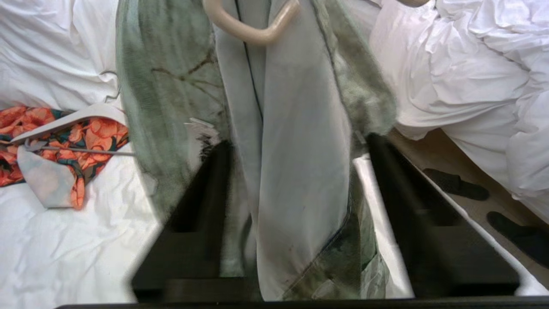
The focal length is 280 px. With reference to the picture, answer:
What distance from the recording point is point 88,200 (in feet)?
2.044

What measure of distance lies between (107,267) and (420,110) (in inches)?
42.56

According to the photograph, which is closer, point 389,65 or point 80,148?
point 80,148

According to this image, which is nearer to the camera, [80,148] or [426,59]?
[80,148]

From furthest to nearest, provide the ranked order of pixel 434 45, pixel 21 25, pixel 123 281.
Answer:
pixel 434 45 > pixel 21 25 > pixel 123 281

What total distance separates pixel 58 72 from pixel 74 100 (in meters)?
0.080

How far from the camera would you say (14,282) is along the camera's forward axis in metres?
0.501

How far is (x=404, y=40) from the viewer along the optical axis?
105.7 cm

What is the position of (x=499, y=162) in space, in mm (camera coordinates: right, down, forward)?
(727, 12, 889)

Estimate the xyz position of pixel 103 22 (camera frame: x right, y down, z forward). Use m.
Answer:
(-0.443, -0.355, 0.713)

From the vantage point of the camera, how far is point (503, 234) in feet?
3.591

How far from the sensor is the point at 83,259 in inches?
20.57

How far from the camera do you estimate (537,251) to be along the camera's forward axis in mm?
1025

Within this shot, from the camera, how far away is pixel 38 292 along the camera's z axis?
19.18 inches

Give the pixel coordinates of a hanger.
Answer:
(251, 36)

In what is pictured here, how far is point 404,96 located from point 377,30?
12.61 inches

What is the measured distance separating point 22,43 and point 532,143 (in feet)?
4.485

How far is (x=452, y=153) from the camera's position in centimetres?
138.2

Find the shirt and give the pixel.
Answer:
(171,86)
